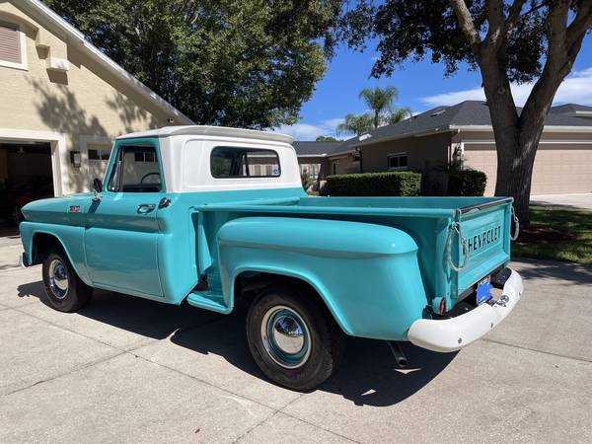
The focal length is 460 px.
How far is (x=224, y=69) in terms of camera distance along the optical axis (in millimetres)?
16422

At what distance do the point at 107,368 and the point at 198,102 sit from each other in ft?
53.7

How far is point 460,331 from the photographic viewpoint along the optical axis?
292cm

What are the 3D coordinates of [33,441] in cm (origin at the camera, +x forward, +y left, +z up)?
(295, 168, -141)

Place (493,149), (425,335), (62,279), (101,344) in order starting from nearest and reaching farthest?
(425,335) < (101,344) < (62,279) < (493,149)

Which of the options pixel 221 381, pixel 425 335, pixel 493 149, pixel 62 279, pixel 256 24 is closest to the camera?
pixel 425 335

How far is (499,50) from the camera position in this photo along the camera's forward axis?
10.1m

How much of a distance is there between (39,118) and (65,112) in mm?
728

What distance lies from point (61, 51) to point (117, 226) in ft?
31.5

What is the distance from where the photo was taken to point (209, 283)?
4141 mm

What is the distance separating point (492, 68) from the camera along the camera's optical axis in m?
9.84

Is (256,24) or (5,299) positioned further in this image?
(256,24)

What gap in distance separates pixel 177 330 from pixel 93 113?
9.87m

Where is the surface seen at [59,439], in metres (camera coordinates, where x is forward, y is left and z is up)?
(2.97, 1.52, -1.40)

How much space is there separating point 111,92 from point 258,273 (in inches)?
456

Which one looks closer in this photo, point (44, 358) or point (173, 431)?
point (173, 431)

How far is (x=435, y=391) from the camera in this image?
346 centimetres

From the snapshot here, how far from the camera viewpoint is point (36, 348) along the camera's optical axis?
14.6ft

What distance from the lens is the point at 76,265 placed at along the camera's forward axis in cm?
501

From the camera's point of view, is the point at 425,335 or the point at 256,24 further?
the point at 256,24

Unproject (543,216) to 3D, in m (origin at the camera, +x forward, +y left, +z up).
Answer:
(12.62, -6.77, 0.15)

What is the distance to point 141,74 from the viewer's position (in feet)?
59.6

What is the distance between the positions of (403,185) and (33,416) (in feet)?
52.9
